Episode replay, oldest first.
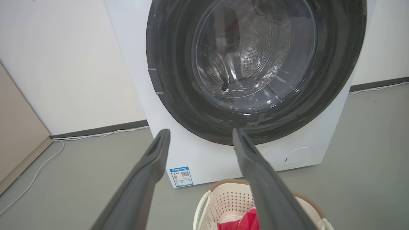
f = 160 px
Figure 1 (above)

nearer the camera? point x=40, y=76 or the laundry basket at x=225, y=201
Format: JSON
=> {"value": "laundry basket at x=225, y=201"}
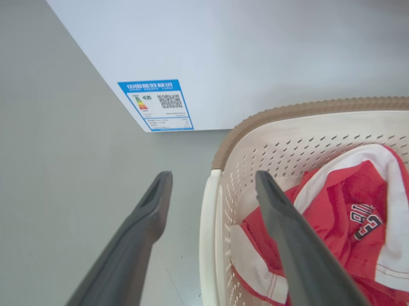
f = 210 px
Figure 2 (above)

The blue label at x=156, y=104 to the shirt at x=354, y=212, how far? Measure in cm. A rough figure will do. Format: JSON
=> {"value_cm": 27}
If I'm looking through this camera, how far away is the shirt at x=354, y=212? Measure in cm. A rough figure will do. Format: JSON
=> {"value_cm": 22}
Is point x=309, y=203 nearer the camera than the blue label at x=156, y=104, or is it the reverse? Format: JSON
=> {"value": "point x=309, y=203"}
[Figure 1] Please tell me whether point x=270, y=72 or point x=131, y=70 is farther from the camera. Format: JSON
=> {"value": "point x=270, y=72"}
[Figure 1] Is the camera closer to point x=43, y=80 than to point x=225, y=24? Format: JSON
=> {"value": false}
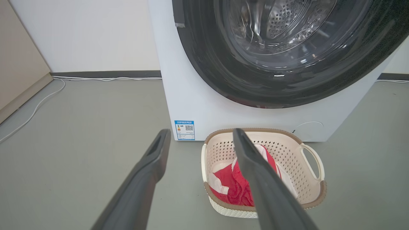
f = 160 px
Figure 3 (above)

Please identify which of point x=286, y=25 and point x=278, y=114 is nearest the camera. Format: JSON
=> {"value": "point x=286, y=25"}
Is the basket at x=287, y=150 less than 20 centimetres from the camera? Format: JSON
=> {"value": false}
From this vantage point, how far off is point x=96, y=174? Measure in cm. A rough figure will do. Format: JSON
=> {"value_cm": 54}
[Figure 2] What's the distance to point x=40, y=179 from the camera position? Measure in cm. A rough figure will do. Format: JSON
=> {"value_cm": 38}
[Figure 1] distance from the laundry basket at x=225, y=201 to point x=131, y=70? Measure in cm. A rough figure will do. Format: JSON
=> {"value_cm": 48}
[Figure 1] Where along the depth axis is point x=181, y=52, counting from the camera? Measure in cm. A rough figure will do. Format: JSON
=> {"value_cm": 36}
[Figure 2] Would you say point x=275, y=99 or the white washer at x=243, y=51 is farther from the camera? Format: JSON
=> {"value": "point x=275, y=99"}
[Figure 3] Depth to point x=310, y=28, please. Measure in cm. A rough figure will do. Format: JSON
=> {"value_cm": 38}
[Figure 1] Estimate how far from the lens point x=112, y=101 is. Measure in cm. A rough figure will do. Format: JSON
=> {"value_cm": 103}
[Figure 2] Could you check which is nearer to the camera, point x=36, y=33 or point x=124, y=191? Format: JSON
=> {"value": "point x=124, y=191"}
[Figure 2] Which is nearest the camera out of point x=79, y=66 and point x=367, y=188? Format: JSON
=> {"value": "point x=367, y=188"}
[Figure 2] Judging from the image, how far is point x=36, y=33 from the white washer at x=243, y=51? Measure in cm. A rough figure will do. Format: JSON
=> {"value_cm": 66}
